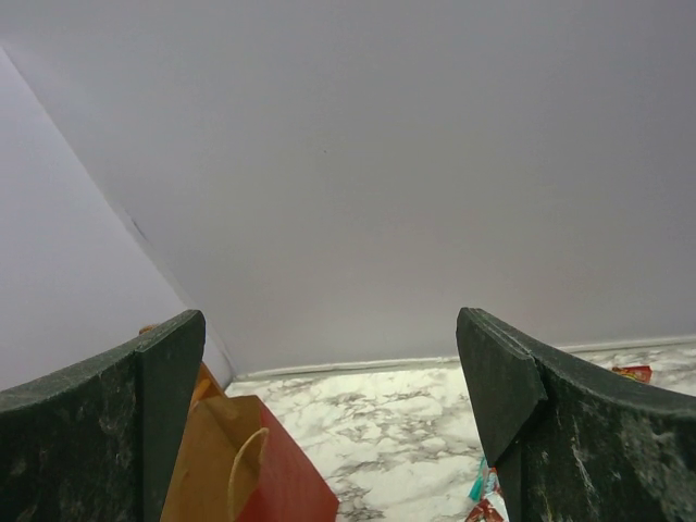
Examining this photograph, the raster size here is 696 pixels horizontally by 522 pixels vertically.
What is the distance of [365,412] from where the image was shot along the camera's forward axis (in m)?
0.866

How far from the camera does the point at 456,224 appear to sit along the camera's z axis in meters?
0.763

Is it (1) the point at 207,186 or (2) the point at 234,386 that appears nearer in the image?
(1) the point at 207,186

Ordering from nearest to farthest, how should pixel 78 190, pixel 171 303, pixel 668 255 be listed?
pixel 668 255
pixel 78 190
pixel 171 303

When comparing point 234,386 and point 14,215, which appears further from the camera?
point 234,386

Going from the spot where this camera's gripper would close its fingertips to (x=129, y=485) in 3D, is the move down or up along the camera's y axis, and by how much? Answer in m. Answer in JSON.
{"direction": "down", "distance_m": 0.032}

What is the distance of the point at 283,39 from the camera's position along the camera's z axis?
0.687 meters

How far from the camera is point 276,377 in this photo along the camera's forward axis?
3.608 ft

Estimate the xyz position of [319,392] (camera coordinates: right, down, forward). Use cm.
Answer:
(-7.1, 29.5, 98.0)

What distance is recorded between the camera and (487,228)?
2.457ft

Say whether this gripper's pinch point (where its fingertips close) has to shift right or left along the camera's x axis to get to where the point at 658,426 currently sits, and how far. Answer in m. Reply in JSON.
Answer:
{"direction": "right", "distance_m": 0.047}

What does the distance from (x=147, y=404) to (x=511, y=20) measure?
0.660 meters

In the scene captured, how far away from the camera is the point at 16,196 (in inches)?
32.33

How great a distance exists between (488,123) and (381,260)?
12.75 inches

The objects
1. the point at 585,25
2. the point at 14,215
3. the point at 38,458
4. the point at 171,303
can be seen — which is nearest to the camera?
the point at 38,458

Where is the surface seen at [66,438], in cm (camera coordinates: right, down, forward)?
(-5.0, 3.1, 7.4)

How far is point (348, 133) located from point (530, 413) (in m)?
0.694

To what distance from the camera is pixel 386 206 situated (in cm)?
78.7

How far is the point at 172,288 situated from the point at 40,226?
0.321 meters

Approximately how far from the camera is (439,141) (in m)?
0.696

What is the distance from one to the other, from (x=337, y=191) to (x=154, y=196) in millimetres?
437

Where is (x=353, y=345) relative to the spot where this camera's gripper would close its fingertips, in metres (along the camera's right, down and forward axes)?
(0.016, 0.173, 0.848)

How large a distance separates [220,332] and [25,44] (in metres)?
0.743

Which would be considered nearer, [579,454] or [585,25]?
[579,454]

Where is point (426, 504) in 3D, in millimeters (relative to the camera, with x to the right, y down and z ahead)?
(117, 367, 647)

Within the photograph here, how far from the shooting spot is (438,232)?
0.781m

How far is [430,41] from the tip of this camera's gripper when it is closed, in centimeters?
59.9
